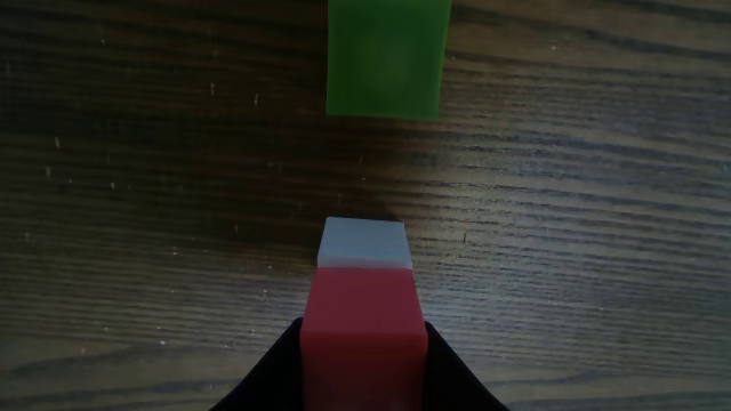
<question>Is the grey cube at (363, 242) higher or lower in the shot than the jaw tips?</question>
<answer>Higher</answer>
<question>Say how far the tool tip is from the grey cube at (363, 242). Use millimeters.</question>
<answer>~28 mm</answer>
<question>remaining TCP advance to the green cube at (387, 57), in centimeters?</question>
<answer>~1.8 cm</answer>
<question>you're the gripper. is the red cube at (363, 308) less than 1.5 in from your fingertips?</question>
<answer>Yes</answer>
